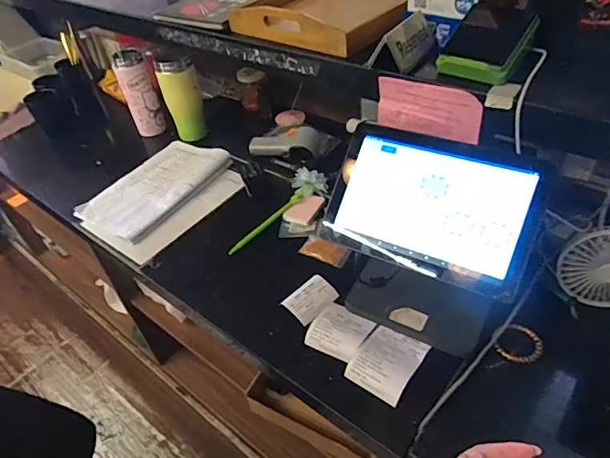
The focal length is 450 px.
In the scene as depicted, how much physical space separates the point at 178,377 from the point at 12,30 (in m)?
1.257

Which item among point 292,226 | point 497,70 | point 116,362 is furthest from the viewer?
point 116,362

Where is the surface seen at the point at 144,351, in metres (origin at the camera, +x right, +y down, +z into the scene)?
(-0.583, 0.446, 1.640)

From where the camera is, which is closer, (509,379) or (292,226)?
(509,379)

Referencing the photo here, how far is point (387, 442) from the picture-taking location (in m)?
0.553

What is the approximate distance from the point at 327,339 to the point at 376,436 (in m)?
0.143

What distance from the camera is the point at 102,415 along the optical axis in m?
1.546

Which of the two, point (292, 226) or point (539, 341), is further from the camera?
point (292, 226)

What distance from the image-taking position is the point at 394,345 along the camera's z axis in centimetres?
63.7

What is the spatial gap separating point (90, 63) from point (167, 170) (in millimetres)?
680

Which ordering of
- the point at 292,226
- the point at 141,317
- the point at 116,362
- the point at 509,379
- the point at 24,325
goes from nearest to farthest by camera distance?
the point at 509,379
the point at 292,226
the point at 141,317
the point at 116,362
the point at 24,325

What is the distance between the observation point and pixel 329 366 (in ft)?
2.068

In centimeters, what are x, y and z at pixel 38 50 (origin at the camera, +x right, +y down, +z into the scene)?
(-88.4, -59.0, 149.5)

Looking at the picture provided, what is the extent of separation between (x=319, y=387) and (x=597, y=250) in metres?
0.427

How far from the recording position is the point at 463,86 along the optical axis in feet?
1.851

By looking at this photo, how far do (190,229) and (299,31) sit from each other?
1.357ft

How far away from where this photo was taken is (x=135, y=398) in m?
1.567

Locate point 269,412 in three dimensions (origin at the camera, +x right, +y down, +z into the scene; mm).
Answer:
(-77, 398, 978)

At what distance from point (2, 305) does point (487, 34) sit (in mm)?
2118

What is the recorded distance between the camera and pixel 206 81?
1.299 meters

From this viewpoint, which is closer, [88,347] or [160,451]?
[160,451]

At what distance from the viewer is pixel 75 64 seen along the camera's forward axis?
51.17 inches

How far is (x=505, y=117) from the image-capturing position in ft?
1.726
